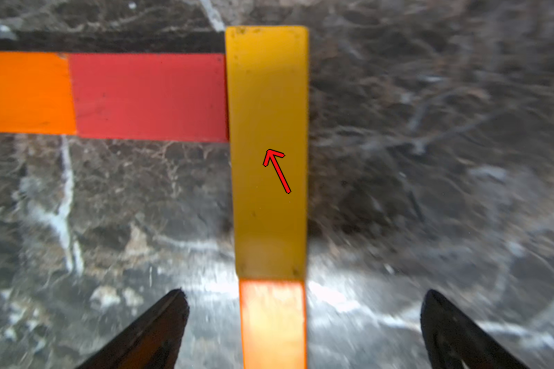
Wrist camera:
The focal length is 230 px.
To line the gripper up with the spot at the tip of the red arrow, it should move 1 in left and 2 in up.
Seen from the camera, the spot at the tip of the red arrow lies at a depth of 3 in.
